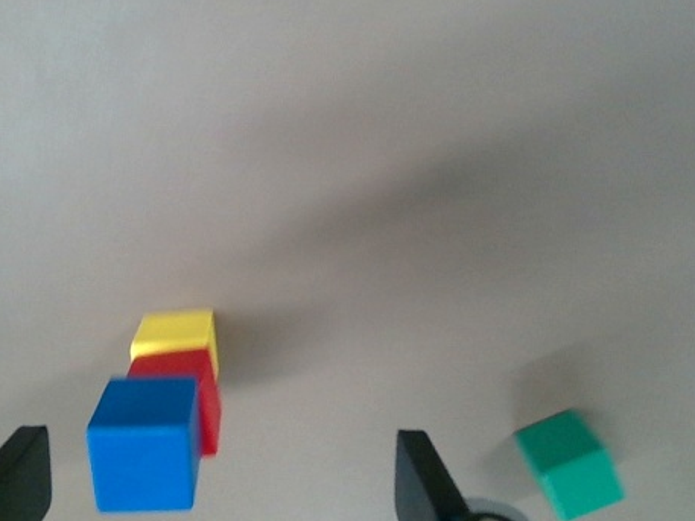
Width-wise, the green cube near (571, 464) comes in at 5.2 cm.
Of the blue block near (145, 426) and the green cube near (571, 464), the one sitting further away is the green cube.
The camera sees the yellow cube near (181, 328) at a depth of 39.1 cm.
